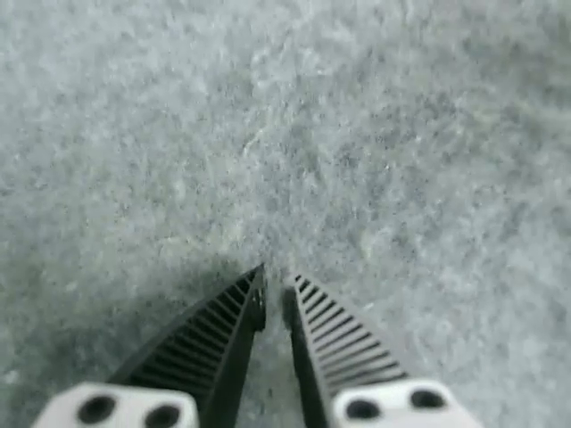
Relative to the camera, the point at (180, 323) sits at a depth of 4.0 inches.
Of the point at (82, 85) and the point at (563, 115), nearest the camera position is the point at (563, 115).
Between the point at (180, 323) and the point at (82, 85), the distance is 5.9 inches.
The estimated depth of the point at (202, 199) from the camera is 6.7 inches.
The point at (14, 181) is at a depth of 7.2 inches.
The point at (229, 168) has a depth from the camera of 6.8 inches.
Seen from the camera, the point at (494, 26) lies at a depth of 7.1 inches.
